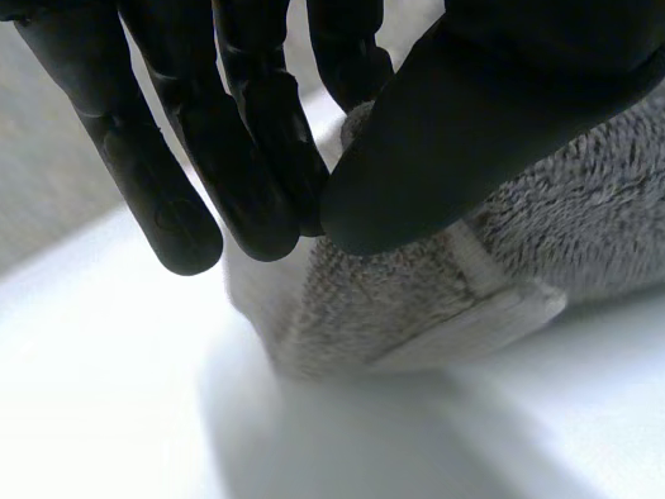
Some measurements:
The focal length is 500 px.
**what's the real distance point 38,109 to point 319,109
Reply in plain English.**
The 3D distance between point 38,109 and point 319,109 comes to 32.4 cm.

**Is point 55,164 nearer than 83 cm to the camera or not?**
yes

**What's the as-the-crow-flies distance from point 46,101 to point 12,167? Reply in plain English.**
Point 12,167 lies at a distance from point 46,101 of about 8.6 cm.

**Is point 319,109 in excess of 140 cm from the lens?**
no

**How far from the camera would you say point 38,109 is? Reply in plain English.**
The estimated depth of point 38,109 from the camera is 56.1 cm.

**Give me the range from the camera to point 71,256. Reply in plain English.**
In camera coordinates, point 71,256 has a depth of 53.5 cm.

